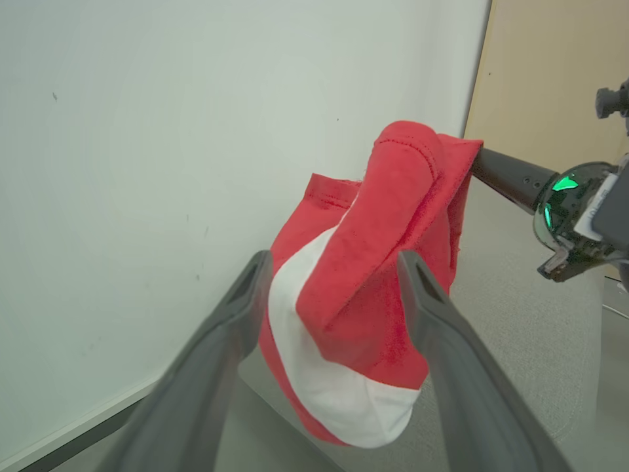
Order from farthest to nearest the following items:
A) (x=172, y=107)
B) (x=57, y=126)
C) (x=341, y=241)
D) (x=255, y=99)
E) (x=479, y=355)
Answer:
(x=255, y=99) > (x=172, y=107) > (x=57, y=126) > (x=341, y=241) > (x=479, y=355)

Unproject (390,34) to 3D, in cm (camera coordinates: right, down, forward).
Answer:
(20.6, -54.4, 86.0)

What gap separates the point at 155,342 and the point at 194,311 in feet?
0.31

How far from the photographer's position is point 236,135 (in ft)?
2.04

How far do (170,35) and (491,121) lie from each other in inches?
44.33

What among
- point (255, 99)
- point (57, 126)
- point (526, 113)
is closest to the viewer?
point (57, 126)

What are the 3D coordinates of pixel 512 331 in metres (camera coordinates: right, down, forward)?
(0.277, 0.134, 0.422)

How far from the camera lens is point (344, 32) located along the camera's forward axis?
736 millimetres

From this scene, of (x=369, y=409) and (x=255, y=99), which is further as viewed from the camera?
(x=255, y=99)

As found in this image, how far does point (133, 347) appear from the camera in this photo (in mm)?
601

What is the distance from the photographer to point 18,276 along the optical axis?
0.43m

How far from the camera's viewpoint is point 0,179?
39.1 cm

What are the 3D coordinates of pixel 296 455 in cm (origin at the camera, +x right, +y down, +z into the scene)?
(-3.4, 41.1, 57.3)

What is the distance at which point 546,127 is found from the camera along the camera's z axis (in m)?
1.06

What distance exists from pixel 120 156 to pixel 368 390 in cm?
48.5

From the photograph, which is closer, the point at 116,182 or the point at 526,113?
the point at 116,182

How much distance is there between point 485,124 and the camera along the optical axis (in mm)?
1187

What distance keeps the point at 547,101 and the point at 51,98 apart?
132.2 cm

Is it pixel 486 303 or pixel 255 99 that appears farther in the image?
pixel 255 99

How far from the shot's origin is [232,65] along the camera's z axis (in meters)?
0.57

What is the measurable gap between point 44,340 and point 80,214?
203mm

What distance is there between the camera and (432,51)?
1052 mm

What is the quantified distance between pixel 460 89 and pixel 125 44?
4.102 feet
